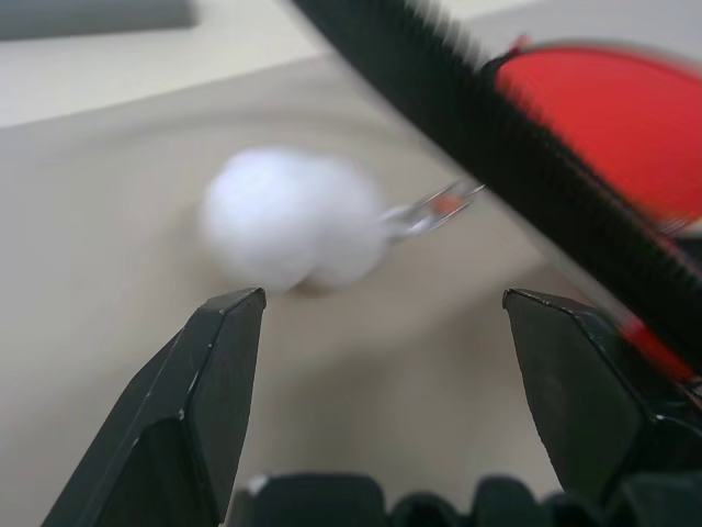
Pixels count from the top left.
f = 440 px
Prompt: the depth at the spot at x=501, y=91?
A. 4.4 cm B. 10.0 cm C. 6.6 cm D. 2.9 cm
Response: C

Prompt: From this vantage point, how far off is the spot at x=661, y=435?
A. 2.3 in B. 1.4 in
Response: A

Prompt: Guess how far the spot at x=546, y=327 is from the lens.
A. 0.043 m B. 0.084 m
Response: B

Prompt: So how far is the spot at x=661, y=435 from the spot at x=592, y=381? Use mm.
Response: 11 mm.

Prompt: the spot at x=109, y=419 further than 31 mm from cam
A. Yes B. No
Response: A

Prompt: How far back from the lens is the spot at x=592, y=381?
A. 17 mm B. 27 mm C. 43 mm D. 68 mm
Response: D

